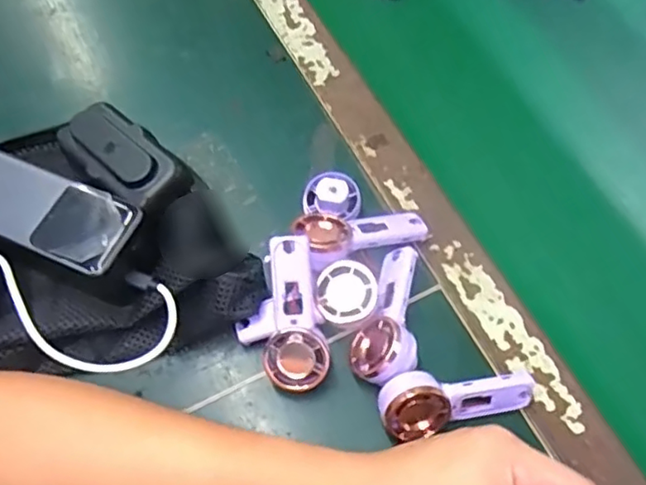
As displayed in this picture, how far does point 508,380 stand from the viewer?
0.368m

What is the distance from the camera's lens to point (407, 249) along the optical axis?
409 millimetres

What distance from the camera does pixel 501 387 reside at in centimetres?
36.8

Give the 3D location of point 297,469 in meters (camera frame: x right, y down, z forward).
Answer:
(-0.013, 0.114, 0.302)

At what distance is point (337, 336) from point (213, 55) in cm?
25.7

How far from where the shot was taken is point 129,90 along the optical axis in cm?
48.9

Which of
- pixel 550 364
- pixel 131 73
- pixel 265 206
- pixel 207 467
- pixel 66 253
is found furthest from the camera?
pixel 131 73

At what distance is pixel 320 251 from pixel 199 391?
4.71 inches

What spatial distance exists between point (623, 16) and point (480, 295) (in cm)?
30.8

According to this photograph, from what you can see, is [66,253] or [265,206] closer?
[66,253]

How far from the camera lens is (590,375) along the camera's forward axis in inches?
23.63

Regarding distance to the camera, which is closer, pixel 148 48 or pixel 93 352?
pixel 93 352

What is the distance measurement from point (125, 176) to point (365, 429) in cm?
22.6

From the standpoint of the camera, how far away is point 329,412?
0.389 meters

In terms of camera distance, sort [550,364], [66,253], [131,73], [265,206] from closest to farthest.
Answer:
[66,253], [550,364], [265,206], [131,73]

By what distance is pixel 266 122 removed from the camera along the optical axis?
479 millimetres

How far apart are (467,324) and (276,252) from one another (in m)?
0.144

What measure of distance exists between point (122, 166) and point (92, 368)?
0.133 m

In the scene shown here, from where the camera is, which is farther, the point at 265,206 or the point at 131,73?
the point at 131,73

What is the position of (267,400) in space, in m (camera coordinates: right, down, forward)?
(-0.036, 0.102, 0.386)

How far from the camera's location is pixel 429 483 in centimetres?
29.2

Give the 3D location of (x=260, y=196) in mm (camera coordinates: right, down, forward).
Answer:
(-46, -34, 449)

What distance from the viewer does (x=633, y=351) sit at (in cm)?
58.6
